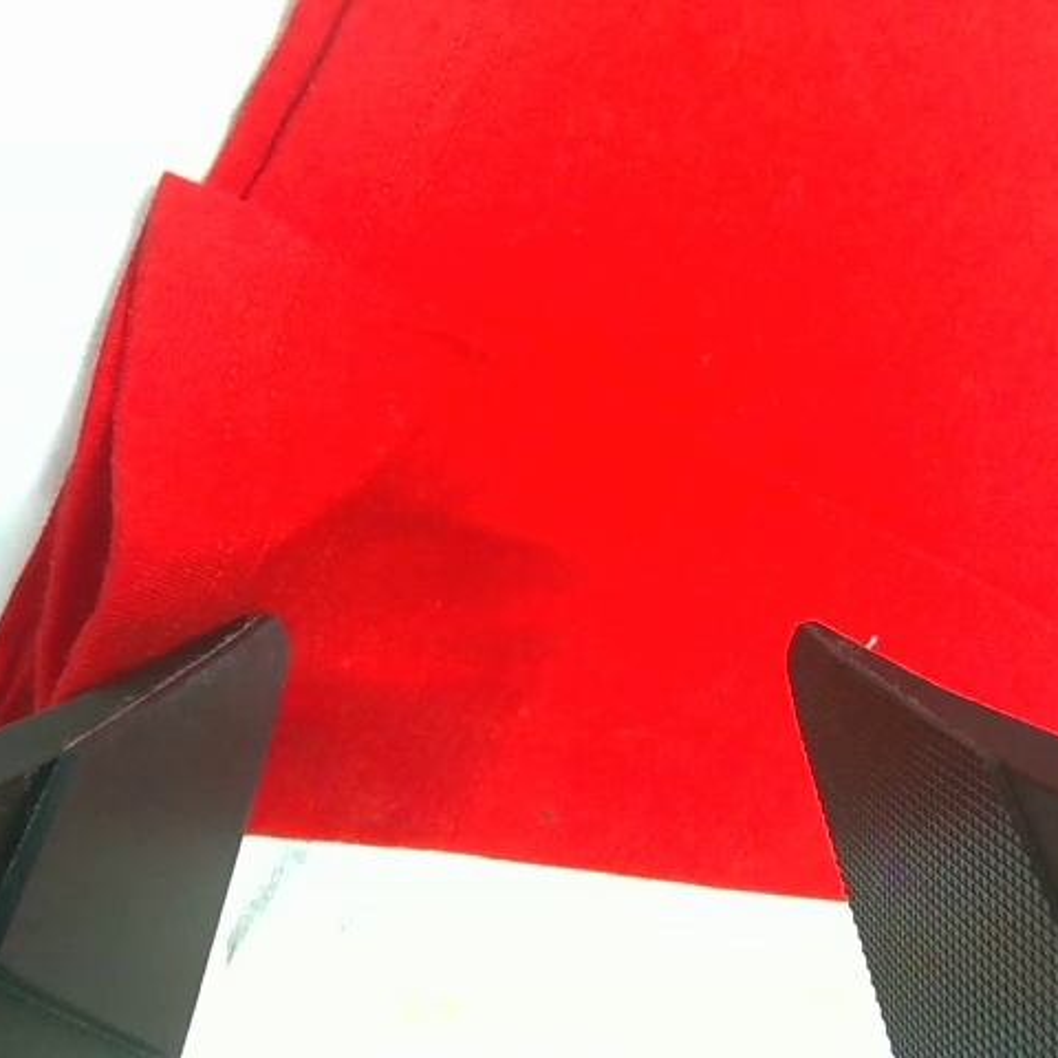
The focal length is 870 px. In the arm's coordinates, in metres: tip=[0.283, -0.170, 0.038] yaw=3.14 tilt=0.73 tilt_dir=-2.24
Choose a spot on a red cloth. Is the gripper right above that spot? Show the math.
Red cloth: pixel (576, 347)
Where the gripper would land: (470, 595)
Error right in the picture ≈ 0.022 m
Error up in the picture ≈ 0.047 m
Picture right, in the arm's axes = (cos(yaw), sin(yaw)) = (cos(3.14), sin(3.14)) = (-1.000, 0.002)
Picture up, in the arm's axes = (-sin(yaw), cos(yaw)) = (-0.002, -1.000)
Move = error right × picture right + error up × picture up = 0.022 × (-1.000, 0.002) + 0.047 × (-0.002, -1.000) = (-0.022, -0.047) m
Goal = tip + move = (0.283, -0.170) + (-0.022, -0.047) = (0.261, -0.217) m
Length of the move = √((-0.022)² + (-0.047)²) = 0.052 m
Lined up (within 0.02 m)? 0.052 ≥ 0.02, so no
